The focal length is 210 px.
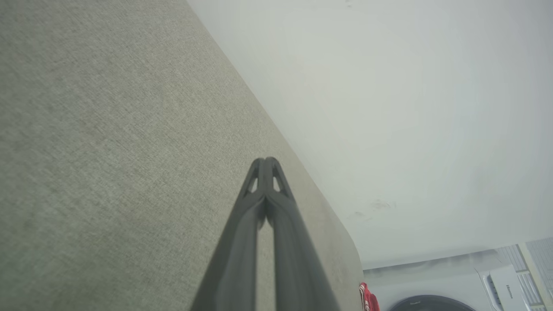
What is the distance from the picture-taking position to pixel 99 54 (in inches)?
6.83

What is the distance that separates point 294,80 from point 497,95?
23.45 inches

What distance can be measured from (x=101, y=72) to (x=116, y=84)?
0.52 inches

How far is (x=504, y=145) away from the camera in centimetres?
67.7

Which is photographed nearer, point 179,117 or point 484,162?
point 179,117

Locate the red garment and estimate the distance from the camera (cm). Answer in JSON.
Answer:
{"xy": [368, 298], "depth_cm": 51.2}

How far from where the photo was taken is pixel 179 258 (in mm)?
170

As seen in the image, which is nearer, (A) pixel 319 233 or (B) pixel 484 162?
(A) pixel 319 233

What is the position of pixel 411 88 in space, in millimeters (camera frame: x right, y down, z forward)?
(387, -168, 595)

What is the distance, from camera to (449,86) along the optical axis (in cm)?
58.4

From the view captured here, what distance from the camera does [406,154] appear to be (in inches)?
28.62

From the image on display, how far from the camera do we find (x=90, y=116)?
0.492 ft

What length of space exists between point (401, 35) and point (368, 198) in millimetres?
596

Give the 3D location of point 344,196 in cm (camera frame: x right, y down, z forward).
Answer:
(28.3, 19.9, 86.7)

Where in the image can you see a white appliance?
(496, 285)

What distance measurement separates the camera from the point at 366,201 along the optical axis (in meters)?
0.872

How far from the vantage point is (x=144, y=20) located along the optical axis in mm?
238

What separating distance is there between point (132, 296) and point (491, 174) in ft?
3.567

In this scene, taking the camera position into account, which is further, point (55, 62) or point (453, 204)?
point (453, 204)

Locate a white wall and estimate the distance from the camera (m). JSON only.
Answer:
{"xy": [388, 108], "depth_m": 0.635}
